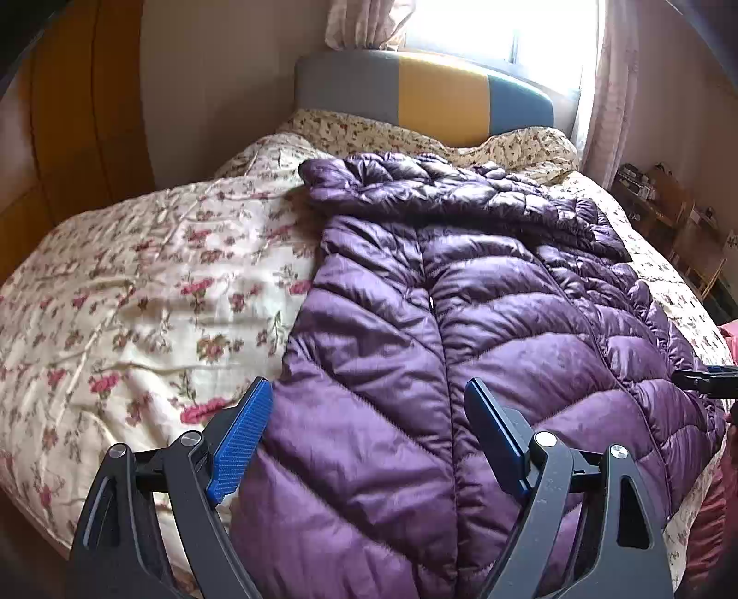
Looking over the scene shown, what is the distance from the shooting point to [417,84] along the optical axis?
0.806 meters

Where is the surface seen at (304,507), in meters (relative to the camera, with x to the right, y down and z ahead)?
(-0.025, 0.078, 0.091)

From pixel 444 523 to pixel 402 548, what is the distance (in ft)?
0.064

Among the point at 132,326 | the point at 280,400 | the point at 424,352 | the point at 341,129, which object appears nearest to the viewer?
the point at 280,400

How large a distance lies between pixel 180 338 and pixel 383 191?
0.808 feet

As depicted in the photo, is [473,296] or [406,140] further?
[406,140]

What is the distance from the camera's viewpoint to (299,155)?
642 millimetres

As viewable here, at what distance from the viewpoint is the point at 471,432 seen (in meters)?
0.125

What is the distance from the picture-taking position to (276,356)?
0.178 meters

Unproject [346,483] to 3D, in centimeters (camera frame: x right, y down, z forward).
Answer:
(-0.9, 6.9, 9.8)

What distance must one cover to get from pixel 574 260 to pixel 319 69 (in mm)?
1049

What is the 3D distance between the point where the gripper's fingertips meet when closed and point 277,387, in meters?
0.046

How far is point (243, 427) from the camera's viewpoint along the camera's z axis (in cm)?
8.3

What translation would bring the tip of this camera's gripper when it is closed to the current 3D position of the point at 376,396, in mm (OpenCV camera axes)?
(4, 9, 9)

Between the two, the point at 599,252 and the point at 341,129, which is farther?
the point at 341,129

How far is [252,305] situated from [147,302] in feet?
0.372

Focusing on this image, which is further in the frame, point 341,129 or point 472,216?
point 341,129

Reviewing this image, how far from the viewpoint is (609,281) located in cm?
25.9

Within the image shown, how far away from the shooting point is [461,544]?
0.264 feet

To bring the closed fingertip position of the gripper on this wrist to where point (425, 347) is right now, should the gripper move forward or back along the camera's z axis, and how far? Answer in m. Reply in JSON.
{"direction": "forward", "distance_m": 0.038}

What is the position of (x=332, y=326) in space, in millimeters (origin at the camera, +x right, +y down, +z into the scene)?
(-21, 10, 169)

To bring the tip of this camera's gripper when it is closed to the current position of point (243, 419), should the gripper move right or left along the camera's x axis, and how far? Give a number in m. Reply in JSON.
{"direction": "left", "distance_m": 0.041}

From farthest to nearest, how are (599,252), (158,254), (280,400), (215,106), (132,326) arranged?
(215,106), (599,252), (158,254), (132,326), (280,400)

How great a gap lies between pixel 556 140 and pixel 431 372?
133.4 cm

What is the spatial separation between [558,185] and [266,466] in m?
1.322

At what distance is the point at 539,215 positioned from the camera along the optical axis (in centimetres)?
30.0

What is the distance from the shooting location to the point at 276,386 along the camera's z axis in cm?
13.7
